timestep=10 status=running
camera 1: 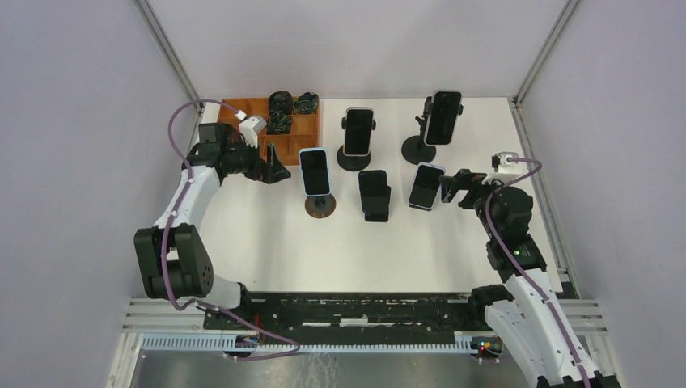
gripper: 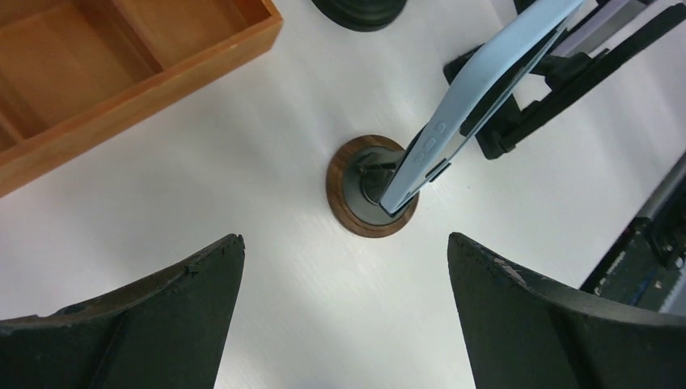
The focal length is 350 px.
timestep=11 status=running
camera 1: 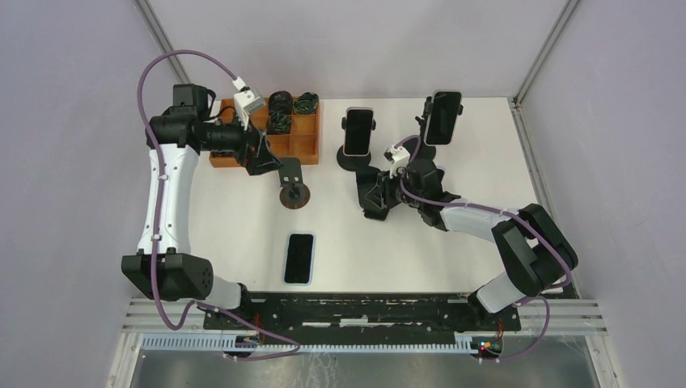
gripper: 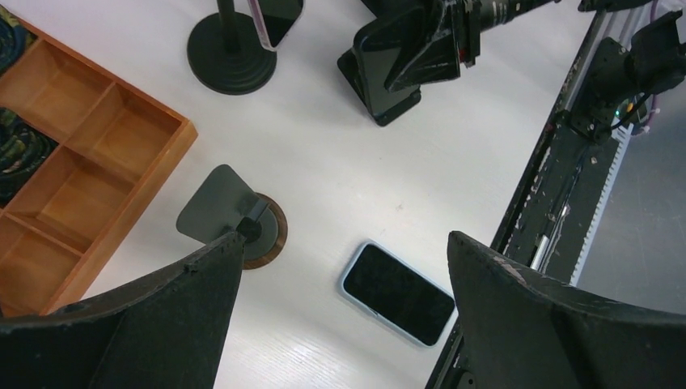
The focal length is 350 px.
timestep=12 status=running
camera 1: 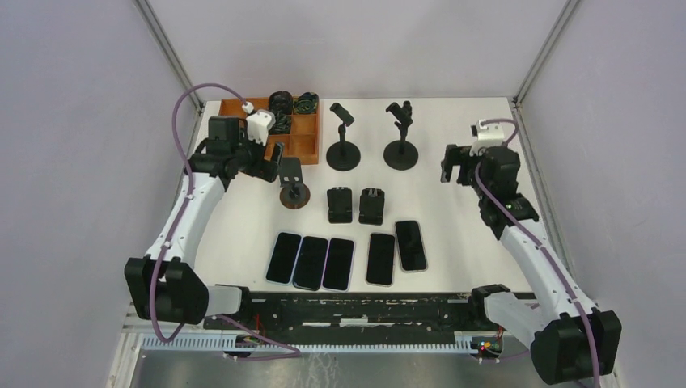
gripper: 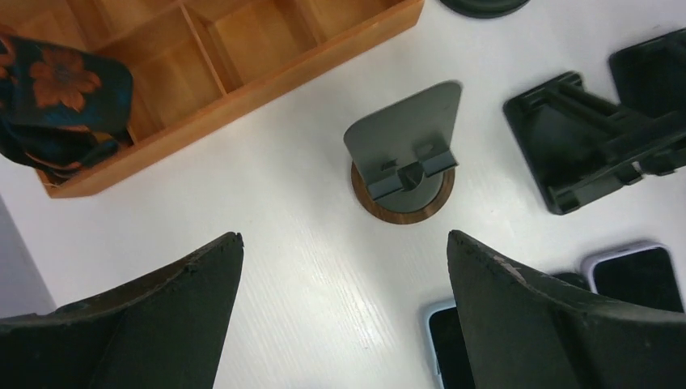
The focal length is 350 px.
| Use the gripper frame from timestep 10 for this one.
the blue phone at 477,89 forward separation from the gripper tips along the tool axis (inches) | 0.9 |
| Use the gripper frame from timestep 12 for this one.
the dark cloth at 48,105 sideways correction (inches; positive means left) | 7.6 |
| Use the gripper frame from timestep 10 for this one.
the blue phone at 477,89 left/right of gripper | right |
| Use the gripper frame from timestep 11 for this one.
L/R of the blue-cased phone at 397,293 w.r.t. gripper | right |
